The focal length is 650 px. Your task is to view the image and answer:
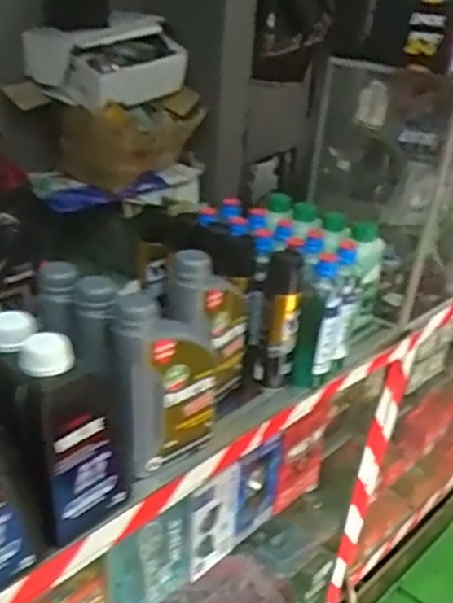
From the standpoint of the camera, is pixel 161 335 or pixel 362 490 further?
pixel 362 490

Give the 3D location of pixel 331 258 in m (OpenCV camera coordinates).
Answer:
(0.143, -0.054, 0.929)

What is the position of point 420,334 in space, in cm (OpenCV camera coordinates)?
(34.9, 6.4, 120.7)

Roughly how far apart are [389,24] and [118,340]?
2.232 feet

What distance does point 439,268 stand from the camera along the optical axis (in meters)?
1.185

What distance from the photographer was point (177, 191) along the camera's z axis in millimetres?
2439

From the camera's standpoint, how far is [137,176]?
229.6 centimetres

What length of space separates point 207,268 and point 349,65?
1.628 ft

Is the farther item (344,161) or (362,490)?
(362,490)

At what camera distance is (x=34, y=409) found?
1.879ft

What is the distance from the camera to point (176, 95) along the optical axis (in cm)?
234.8

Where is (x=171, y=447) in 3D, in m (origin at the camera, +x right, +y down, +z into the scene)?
(-0.066, 0.178, 0.770)

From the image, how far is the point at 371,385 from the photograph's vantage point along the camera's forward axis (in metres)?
1.152

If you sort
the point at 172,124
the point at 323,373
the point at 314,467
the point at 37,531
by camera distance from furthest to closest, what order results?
1. the point at 172,124
2. the point at 314,467
3. the point at 323,373
4. the point at 37,531

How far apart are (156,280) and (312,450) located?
37.6 cm

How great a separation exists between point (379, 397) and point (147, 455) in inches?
23.60

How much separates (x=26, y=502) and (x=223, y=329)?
372mm

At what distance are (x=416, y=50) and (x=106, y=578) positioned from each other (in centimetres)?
82.9

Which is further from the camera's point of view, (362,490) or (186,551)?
(362,490)

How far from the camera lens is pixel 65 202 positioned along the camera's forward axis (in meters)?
2.140

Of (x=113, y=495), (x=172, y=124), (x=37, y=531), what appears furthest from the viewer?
(x=172, y=124)

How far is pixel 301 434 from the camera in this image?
3.314 ft

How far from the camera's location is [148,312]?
67.6cm
